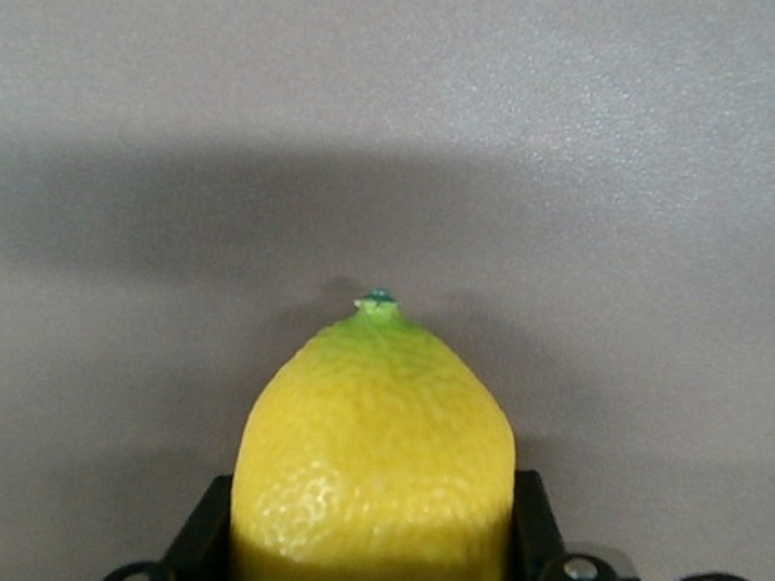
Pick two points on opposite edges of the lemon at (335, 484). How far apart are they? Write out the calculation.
Physical size: about 5.3 cm
Opposite edges: (233, 484), (512, 484)
Apparent size = 512 - 233 = 279 px
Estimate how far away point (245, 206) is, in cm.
16.8
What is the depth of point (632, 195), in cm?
16.5
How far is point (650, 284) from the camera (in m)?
0.17
